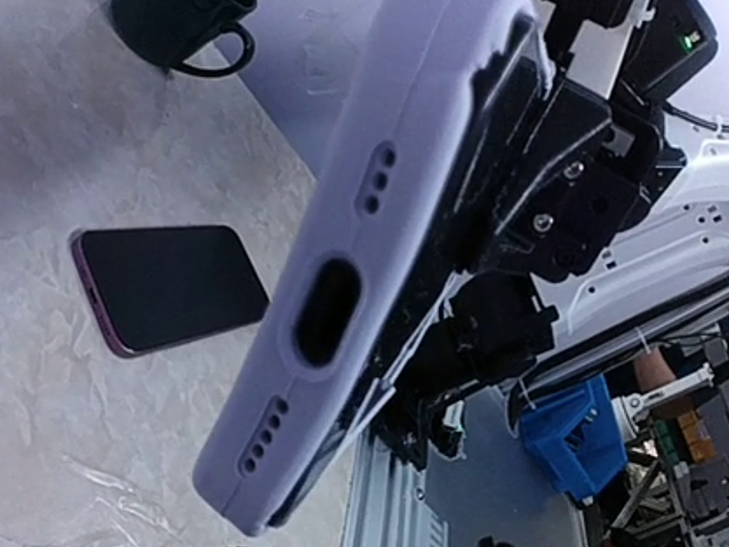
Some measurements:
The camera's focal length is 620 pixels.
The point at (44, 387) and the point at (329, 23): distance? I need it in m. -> About 0.501 m
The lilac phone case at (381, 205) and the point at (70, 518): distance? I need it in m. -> About 0.233 m
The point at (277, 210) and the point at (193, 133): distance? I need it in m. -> About 0.102 m
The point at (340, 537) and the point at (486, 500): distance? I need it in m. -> About 0.277 m
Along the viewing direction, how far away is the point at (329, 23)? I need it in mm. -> About 618 mm
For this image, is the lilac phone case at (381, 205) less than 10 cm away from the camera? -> Yes
